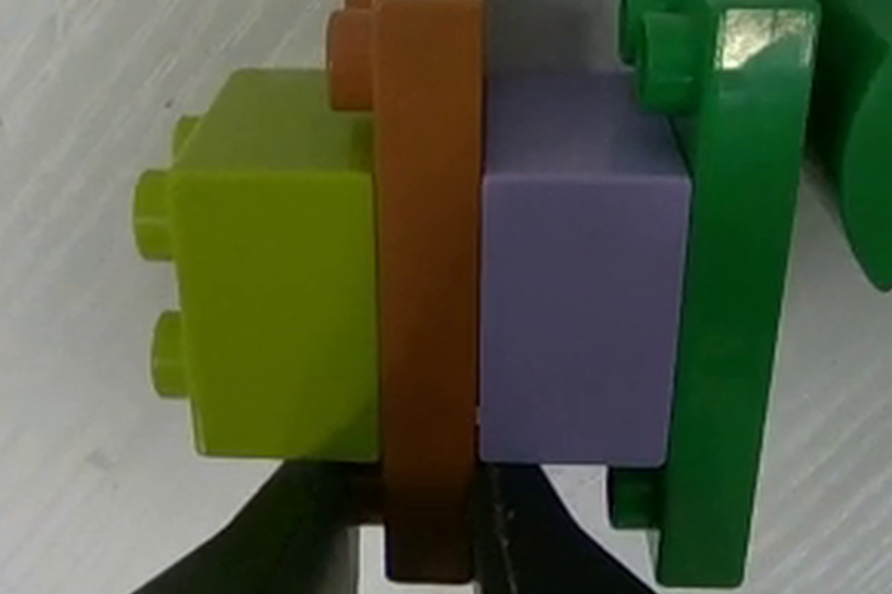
Which vertical line of a 3x3 composition grid lies closer to the green plastic brick at <718, 29>: right or left?
right
Scanning the picture left to right like English text, which would you reach first, the lime brick at <259, 207> or the green plastic brick at <718, 29>?
the lime brick
An arrow in the image starts at the lime brick at <259, 207> and ends at the purple brick at <589, 189>. Ignoring vertical movement, which way does it point, right or left?
right
To move the purple brick at <589, 189> to the centre of the picture, should it be slid right or left?
left
